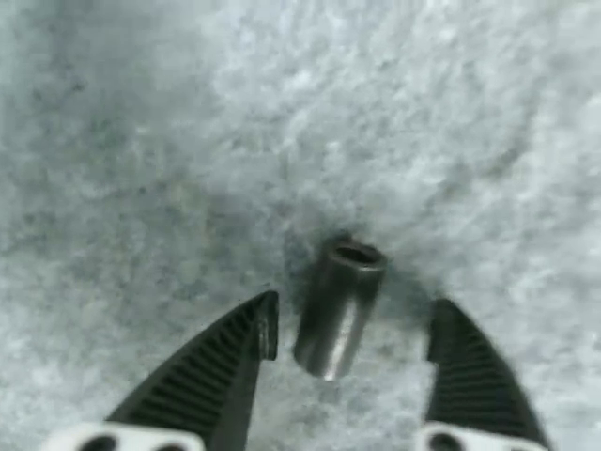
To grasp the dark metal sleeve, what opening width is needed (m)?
approximately 0.018 meters
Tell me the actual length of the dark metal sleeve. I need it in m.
approximately 0.038 meters
